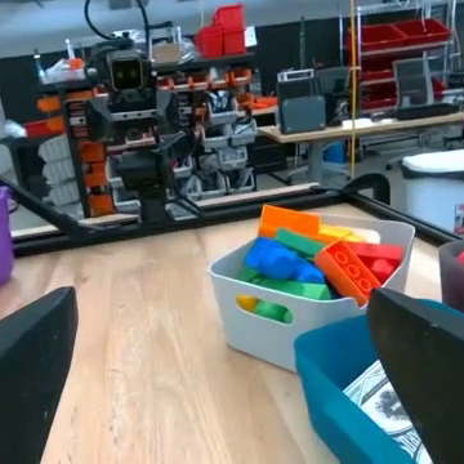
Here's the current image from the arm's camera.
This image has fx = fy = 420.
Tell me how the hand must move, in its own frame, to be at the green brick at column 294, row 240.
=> 9.3 centimetres right, 9.4 centimetres down, 28.8 centimetres forward
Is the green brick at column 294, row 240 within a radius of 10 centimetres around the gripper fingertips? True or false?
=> false
